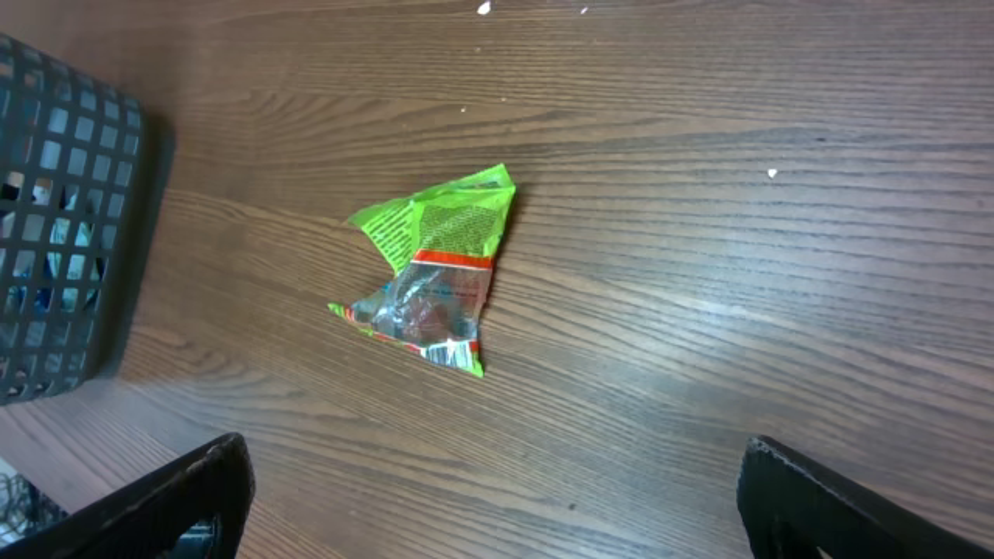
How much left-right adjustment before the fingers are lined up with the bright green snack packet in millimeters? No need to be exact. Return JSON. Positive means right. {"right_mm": -46}
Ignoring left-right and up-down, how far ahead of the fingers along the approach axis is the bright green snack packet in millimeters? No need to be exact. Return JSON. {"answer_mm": 281}
